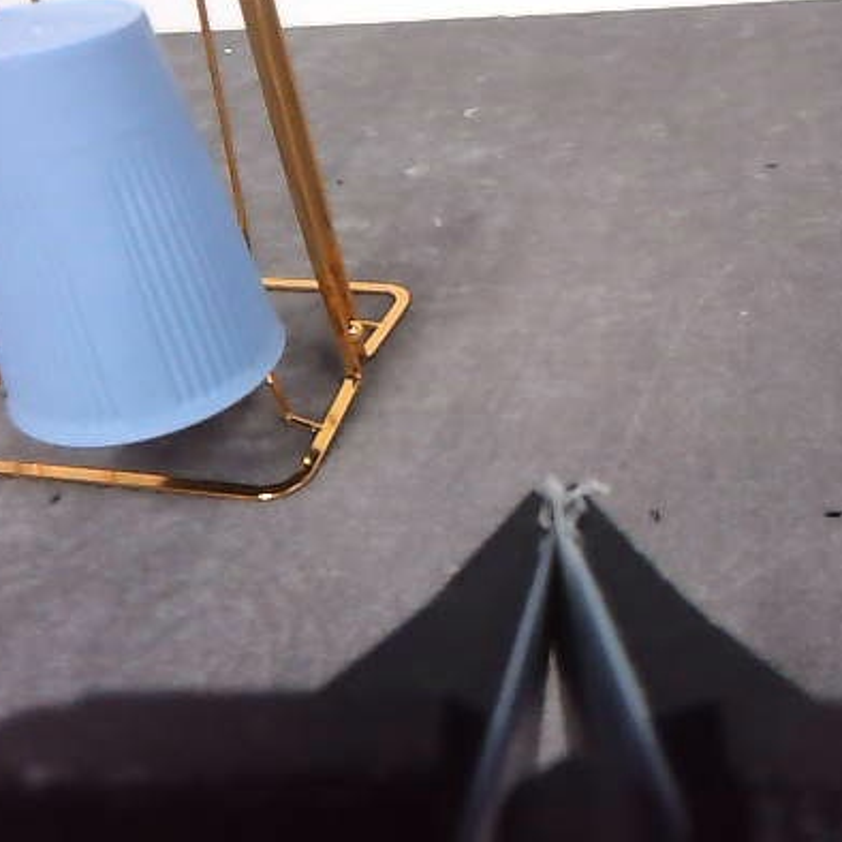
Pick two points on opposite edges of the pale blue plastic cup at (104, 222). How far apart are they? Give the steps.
True size ≈ 11.9 cm
Opposite edges: (44, 3), (163, 433)
Size in the image = √((163 − 44)² + (433 − 3)²) = 446 px
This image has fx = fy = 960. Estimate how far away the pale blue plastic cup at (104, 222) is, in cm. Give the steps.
Distance = focal length × true size / size in the image = 960 × 11.9 / 446 = 25.6 cm
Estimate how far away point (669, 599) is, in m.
0.097
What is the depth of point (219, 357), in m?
0.276
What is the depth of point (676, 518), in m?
0.288
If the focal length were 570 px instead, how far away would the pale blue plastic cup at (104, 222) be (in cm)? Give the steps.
Distance = focal length × true size / size in the image = 570 × 11.9 / 446 = 15.2 cm
